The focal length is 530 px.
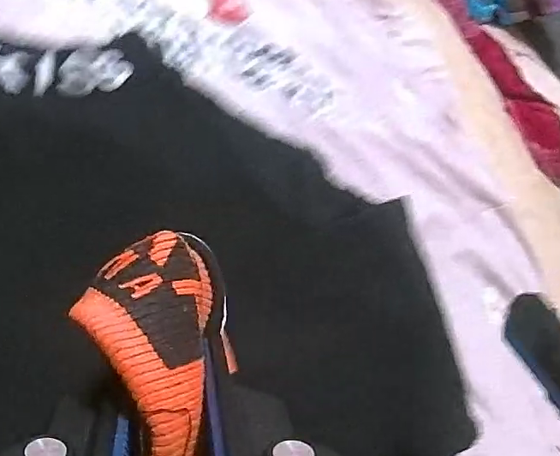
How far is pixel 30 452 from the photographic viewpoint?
2.74 inches

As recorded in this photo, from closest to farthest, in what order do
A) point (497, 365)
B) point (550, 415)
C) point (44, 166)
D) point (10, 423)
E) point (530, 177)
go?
point (10, 423) → point (44, 166) → point (497, 365) → point (550, 415) → point (530, 177)

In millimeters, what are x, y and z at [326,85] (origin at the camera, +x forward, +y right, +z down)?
(418, 40, -114)

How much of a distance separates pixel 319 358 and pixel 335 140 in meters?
0.186

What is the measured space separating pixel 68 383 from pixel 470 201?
43.7cm

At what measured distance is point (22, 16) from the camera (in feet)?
0.768

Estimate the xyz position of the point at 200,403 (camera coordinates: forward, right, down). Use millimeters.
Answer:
(92, -14, 32)

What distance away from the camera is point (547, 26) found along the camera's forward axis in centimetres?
131.5

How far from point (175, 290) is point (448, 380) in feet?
0.797

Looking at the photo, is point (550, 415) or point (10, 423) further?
point (550, 415)

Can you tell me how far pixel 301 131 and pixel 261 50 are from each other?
0.075 m

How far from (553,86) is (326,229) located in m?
1.071

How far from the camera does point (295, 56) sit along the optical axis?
0.409 meters

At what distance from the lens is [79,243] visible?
0.613 feet

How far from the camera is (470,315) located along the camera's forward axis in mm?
404

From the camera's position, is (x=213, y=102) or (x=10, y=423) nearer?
(x=10, y=423)

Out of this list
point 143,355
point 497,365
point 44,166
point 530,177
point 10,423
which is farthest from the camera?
point 530,177

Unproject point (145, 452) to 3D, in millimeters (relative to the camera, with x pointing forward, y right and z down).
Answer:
(88, -23, 41)

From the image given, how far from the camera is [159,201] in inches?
8.84

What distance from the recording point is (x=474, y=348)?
1.265ft

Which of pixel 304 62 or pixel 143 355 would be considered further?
pixel 304 62

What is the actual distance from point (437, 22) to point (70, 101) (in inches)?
38.78

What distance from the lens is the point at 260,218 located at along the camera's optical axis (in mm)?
265
